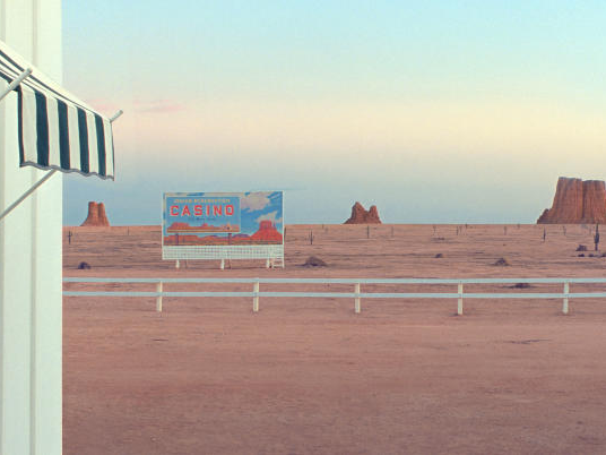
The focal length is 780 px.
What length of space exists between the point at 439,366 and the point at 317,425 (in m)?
3.49

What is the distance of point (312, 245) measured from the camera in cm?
5926

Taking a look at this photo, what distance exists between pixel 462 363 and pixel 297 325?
482 centimetres

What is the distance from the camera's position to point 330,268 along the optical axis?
39.0 metres

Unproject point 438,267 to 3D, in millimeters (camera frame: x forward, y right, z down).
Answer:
(37929, 6615, 1968)

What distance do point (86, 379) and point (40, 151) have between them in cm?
762

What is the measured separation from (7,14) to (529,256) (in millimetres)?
45202

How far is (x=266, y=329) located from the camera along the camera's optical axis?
14879 mm

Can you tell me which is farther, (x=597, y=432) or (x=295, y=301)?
(x=295, y=301)

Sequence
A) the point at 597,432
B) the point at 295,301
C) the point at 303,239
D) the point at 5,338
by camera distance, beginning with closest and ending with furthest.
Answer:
the point at 5,338
the point at 597,432
the point at 295,301
the point at 303,239

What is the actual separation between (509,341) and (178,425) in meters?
6.97

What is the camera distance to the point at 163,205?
19675 mm

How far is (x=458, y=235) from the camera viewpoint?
65640 millimetres

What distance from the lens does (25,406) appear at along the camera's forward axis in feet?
15.2

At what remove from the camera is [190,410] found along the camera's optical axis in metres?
8.65

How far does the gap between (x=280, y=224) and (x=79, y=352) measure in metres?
7.07

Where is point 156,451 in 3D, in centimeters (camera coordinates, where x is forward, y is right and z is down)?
(715, -130, 200)

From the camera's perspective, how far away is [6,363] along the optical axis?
441 centimetres

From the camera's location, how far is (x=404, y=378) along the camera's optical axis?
1004cm

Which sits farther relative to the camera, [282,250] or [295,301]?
[295,301]

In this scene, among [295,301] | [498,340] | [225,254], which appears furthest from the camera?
[295,301]

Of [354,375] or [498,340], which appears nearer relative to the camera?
[354,375]

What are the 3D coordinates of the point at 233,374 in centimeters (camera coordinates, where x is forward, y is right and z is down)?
(1068, -93, 198)
